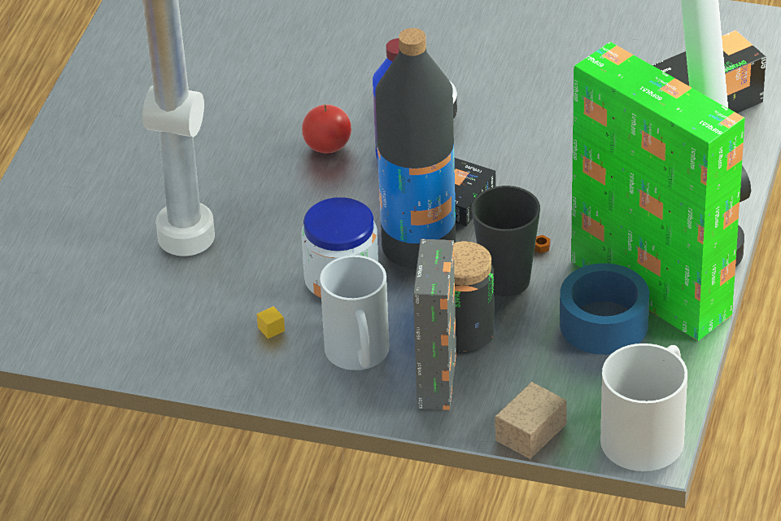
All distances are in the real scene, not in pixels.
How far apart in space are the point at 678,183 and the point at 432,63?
310 millimetres

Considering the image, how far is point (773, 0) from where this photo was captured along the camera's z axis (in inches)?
204.68

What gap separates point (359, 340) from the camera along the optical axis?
3.36m

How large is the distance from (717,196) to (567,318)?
23.7 centimetres

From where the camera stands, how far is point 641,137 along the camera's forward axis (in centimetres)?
329.2

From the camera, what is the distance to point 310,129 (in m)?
3.64

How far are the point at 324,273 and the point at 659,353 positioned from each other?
38.9 centimetres

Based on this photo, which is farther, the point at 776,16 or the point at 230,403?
the point at 776,16

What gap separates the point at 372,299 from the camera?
3.33 metres

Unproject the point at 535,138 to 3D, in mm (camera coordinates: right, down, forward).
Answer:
(179, -150, 3682)

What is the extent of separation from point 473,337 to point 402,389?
0.334 ft

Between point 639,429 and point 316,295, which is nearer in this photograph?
point 639,429

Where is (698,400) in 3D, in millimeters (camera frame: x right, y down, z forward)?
(343, 157, 3337)

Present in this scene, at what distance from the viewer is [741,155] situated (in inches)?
128.95

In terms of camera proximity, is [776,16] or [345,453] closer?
[776,16]

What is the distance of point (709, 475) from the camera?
436.3 centimetres

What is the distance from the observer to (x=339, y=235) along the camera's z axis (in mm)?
3418

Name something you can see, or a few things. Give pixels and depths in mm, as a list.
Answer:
- mug (355, 312): 3329 mm
- nut (543, 245): 3521 mm
